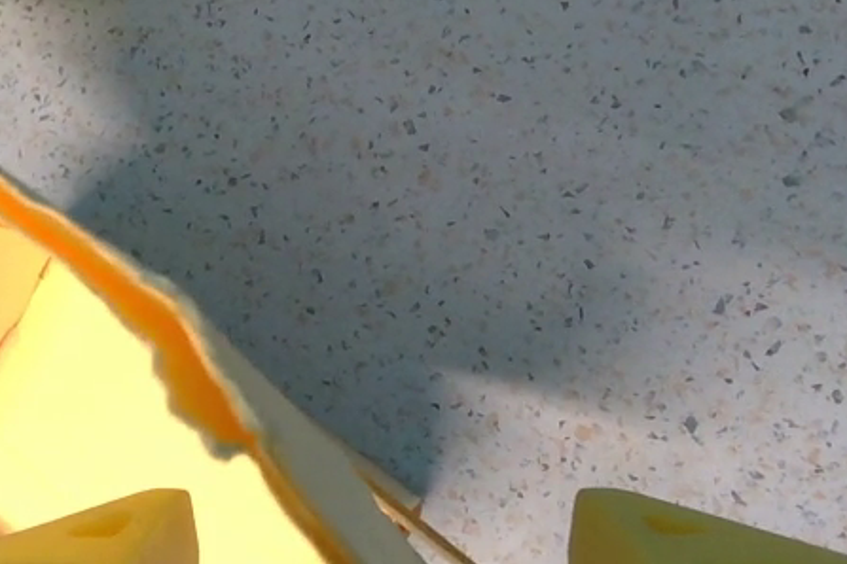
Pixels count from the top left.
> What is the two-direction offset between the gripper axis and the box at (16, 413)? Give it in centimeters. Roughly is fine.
left by 12 cm, then down by 9 cm
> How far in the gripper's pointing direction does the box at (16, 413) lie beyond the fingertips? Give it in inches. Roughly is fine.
about 5 in
